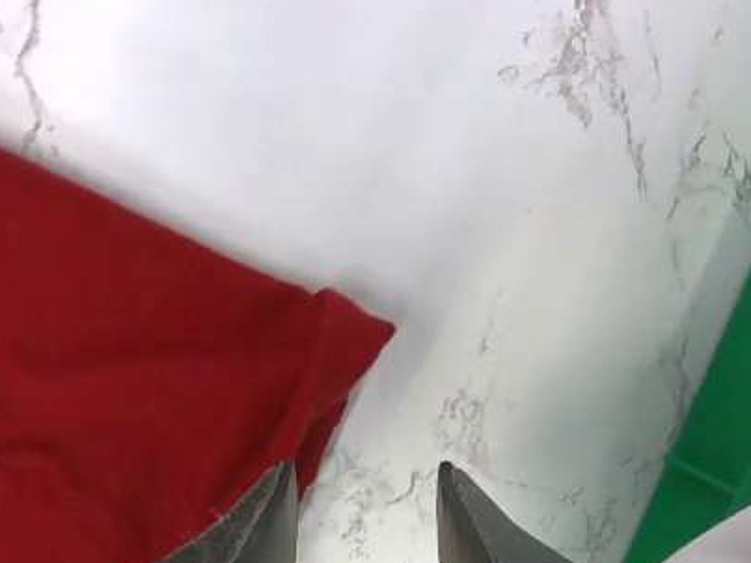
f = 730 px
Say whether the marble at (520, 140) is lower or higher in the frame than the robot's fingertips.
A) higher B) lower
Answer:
A
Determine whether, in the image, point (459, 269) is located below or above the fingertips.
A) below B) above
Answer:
B
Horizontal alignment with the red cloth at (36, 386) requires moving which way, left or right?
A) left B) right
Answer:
A
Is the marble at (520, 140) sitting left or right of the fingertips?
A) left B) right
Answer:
B
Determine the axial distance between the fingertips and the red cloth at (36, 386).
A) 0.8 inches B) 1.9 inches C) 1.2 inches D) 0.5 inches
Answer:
B
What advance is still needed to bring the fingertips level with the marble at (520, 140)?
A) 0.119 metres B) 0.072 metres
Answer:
A
